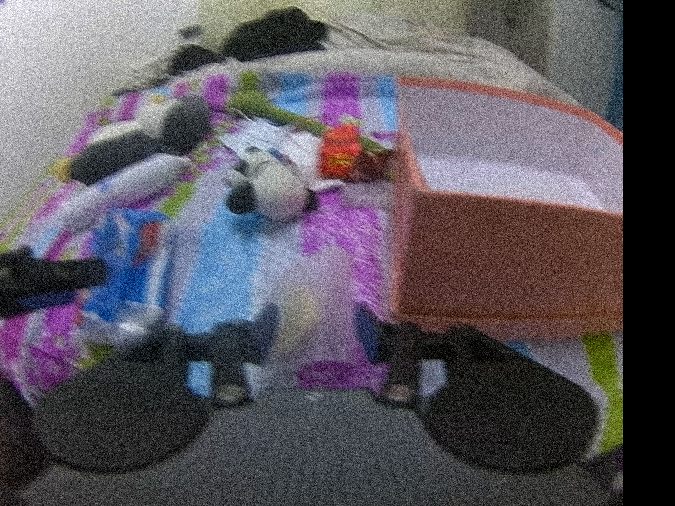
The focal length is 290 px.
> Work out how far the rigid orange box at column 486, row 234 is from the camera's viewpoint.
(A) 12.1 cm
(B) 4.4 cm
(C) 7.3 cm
(A) 12.1 cm
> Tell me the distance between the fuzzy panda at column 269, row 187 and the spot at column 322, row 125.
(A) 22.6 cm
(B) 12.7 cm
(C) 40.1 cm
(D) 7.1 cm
(A) 22.6 cm
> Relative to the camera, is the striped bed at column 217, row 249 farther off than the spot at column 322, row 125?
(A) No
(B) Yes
(A) No
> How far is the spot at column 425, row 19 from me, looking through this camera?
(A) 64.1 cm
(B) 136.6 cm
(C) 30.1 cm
(B) 136.6 cm
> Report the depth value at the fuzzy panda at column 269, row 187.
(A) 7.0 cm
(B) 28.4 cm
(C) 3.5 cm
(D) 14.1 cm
(B) 28.4 cm
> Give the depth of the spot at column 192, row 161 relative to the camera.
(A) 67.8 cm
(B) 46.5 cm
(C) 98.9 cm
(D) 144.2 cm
(B) 46.5 cm
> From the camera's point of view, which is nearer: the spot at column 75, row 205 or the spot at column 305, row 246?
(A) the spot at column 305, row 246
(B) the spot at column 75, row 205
(A) the spot at column 305, row 246
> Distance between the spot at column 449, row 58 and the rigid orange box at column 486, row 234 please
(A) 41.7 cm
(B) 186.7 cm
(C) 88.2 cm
(C) 88.2 cm
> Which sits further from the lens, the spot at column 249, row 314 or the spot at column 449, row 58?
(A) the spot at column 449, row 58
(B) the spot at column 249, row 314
(A) the spot at column 449, row 58
